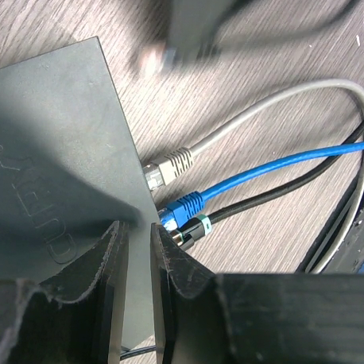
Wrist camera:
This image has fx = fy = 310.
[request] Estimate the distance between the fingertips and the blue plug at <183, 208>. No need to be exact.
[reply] 40 mm
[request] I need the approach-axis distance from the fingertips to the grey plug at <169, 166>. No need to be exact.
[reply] 35 mm
